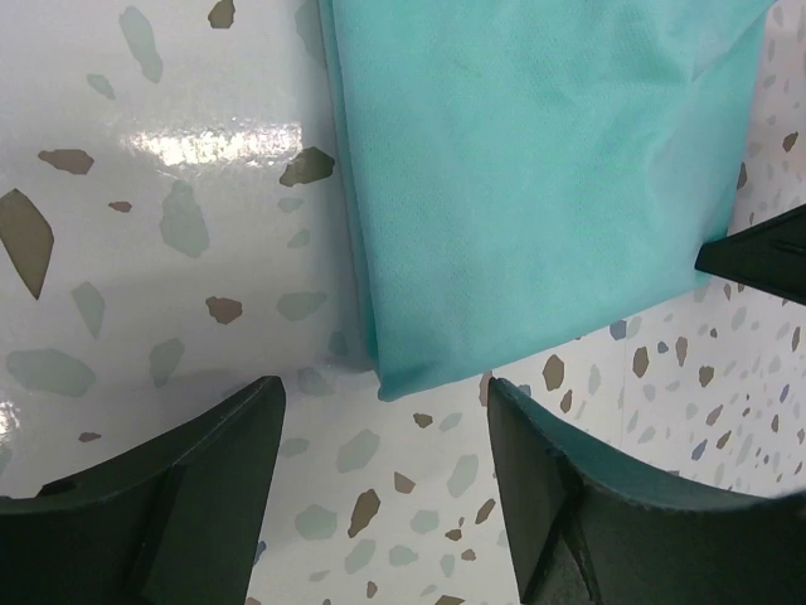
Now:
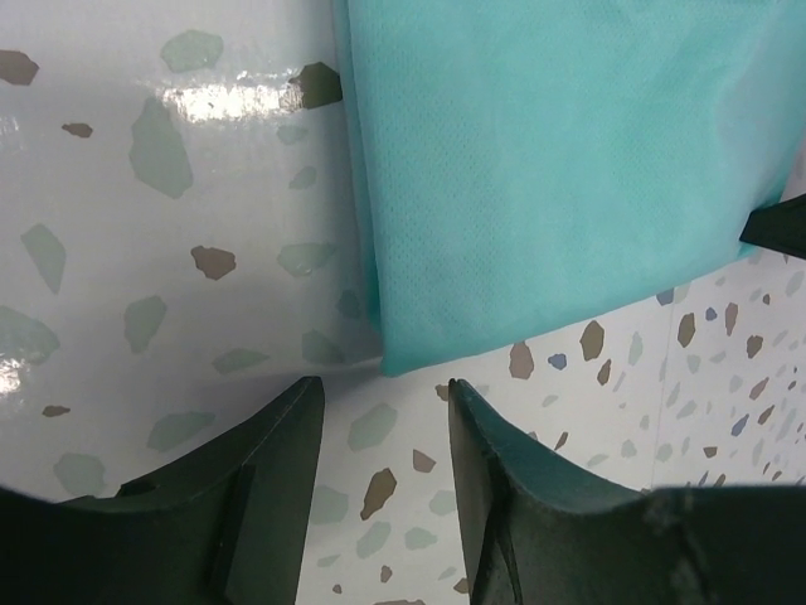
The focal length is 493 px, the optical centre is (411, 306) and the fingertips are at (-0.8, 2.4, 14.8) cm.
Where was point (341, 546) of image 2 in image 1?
[331, 562]
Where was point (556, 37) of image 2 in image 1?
[508, 120]
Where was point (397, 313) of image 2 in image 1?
[391, 347]
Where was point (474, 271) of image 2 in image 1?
[453, 309]
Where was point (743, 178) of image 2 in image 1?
[682, 220]
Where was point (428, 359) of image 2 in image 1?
[417, 386]
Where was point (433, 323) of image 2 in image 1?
[421, 354]
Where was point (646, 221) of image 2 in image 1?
[598, 261]
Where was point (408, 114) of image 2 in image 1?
[394, 187]
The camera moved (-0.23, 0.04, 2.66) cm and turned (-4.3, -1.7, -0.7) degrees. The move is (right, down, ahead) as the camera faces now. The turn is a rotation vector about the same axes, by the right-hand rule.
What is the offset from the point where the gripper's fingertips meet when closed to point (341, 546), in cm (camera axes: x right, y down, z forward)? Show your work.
Match in image 1: (331, 562)
Lens distortion: small
Corrected for the turn = (331, 562) rotated by (4.3, 1.7, 0.7) degrees = (346, 515)
Disparity in y = 515 - 546 = -31 px
Pixels from centre = 515 - 306 = 209 px
Depth = (focal length × move down - pixels from centre × move ahead) / disparity = (493 × 0.04 - 209 × 2.66) / (-31) = (19.72 - 555.94) / (-31) = -536.22 / (-31) = 17.3 cm
Right of the camera = (x - centre x) × depth / focal length = (341 - 411) × 17.3 / 493 = -2.5 cm
Down from the camera = (y - centre y) × depth / focal length = (546 - 306) × 17.3 / 493 = 8.4 cm
From the fingertips = (right, down, depth) - fingertips = (-2.5, 8.4, 17.3) - (-0.8, 2.4, 14.8) = (-1.7, 6.0, 2.5) cm
Is that point where the fingertips would close? no
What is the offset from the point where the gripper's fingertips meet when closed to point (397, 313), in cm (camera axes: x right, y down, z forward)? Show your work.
Match in image 1: (391, 347)
Lens distortion: small
Corrected for the turn = (391, 347) rotated by (4.3, 1.7, 0.7) degrees = (405, 310)
Disparity in x = 405 - 397 = 8 px, too small to triangulate
Depth by eye ≈ 14.3 cm
Right of the camera = (x - centre x) × depth / focal length = (397 - 411) × 14.3 / 493 = -0.4 cm
Down from the camera = (y - centre y) × depth / focal length = (313 - 306) × 14.3 / 493 = 0.2 cm
From the fingertips = (right, down, depth) - fingertips = (-0.4, 0.2, 14.3) - (-0.8, 2.4, 14.8) = (0.4, -2.2, -0.5) cm
Is that point where the fingertips would close? no
